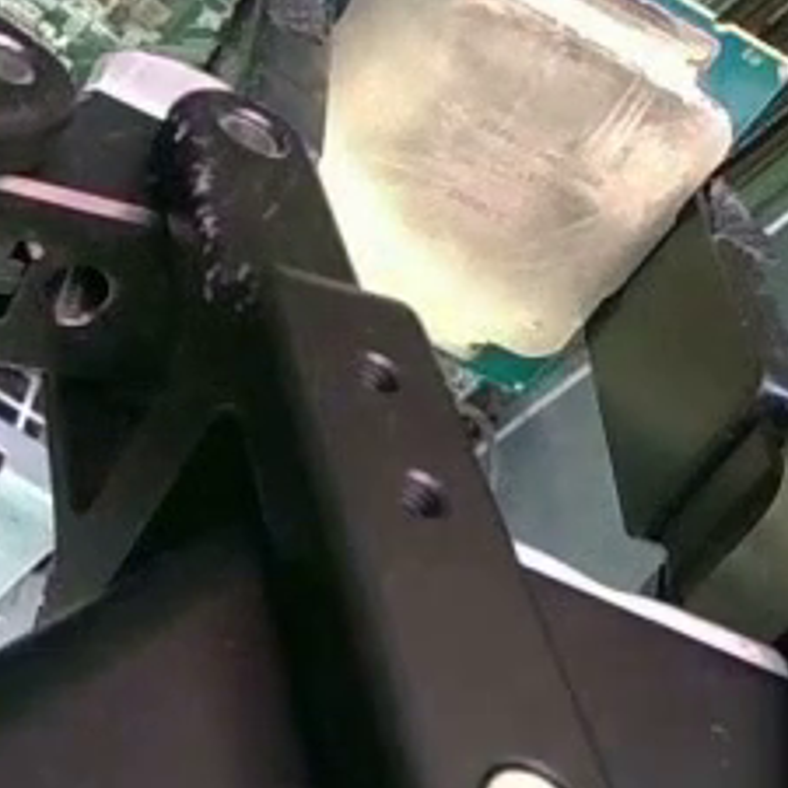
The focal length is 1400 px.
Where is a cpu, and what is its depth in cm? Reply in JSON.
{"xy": [509, 134], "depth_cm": 14.4}
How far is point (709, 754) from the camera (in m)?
0.082
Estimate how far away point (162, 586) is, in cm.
7.4
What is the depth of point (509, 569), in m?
0.076
